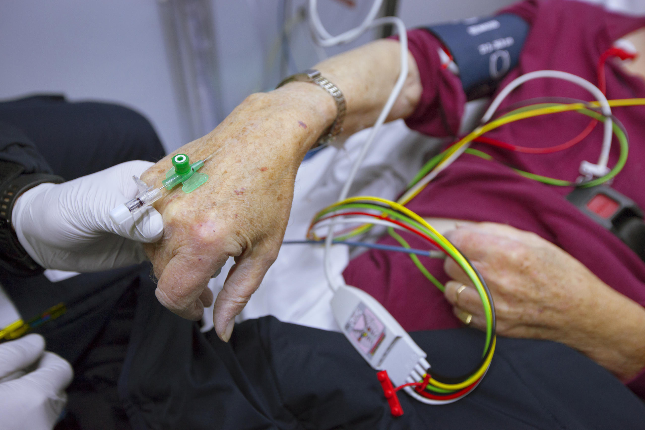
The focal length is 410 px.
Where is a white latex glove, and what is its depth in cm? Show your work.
Pixel: (85, 221)
Edge pixels: (15, 230), (159, 213)
Apparent size = √((159 − 15)² + (230 − 213)²) = 145 px
Physical size ≈ 12.2 cm
Distance from the camera = focal length × physical size ÷ apparent size = 410 × 12.2 ÷ 145 = 34.5 cm
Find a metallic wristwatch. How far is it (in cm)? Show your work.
Pixel: (331, 91)
Edge pixels: (307, 69), (339, 133)
Apparent size = √((339 − 307)² + (133 − 69)²) = 72 px
Physical size ≈ 7.4 cm
Distance from the camera = focal length × physical size ÷ apparent size = 410 × 7.4 ÷ 72 = 42.1 cm
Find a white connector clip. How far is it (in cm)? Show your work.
Pixel: (377, 335)
Edge pixels: (335, 291), (419, 379)
Apparent size = √((419 − 335)² + (379 − 291)²) = 122 px
Physical size ≈ 11.0 cm
Distance from the camera = focal length × physical size ÷ apparent size = 410 × 11.0 ÷ 122 = 37.0 cm
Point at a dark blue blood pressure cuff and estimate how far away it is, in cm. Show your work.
Pixel: (483, 50)
Edge pixels: (456, 62), (528, 25)
Apparent size = √((528 − 456)² + (62 − 25)²) = 81 px
Physical size ≈ 10.9 cm
Distance from the camera = focal length × physical size ÷ apparent size = 410 × 10.9 ÷ 81 = 55.2 cm
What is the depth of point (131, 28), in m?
0.753
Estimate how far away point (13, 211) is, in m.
0.367
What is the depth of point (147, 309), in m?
0.412
